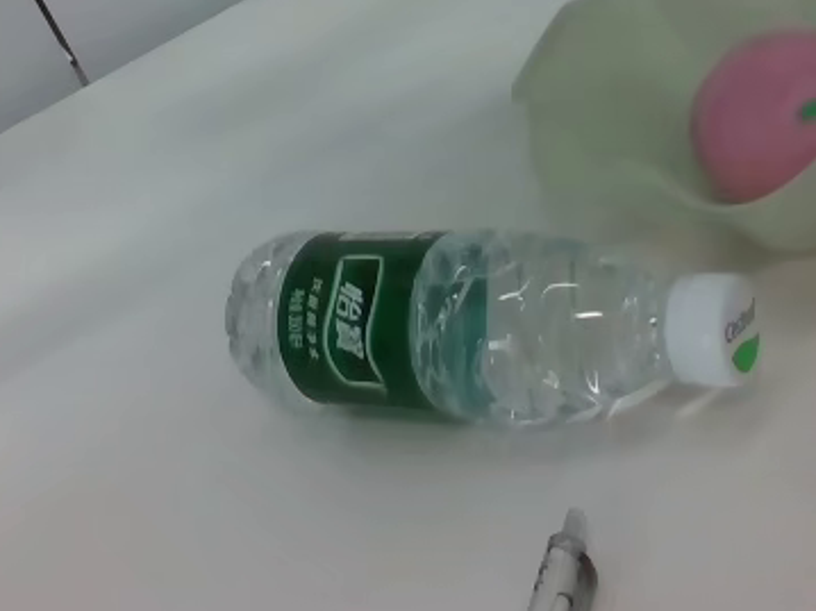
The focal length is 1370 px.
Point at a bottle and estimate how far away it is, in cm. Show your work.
Location: (498, 330)
Opposite edges: (493, 232), (493, 423)
Size in pixels = 423 - 232 = 191 px
True size ~ 5.9 cm
Depth = focal length * true size / size in pixels = 1370 * 5.9 / 191 = 42.3 cm
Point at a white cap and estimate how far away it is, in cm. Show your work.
Location: (712, 332)
Opposite edges: (711, 275), (711, 387)
Size in pixels = 387 - 275 = 112 px
True size ~ 3.1 cm
Depth = focal length * true size / size in pixels = 1370 * 3.1 / 112 = 37.9 cm
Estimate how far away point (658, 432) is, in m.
0.41
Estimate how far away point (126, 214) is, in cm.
69.7
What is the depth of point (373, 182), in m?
0.62
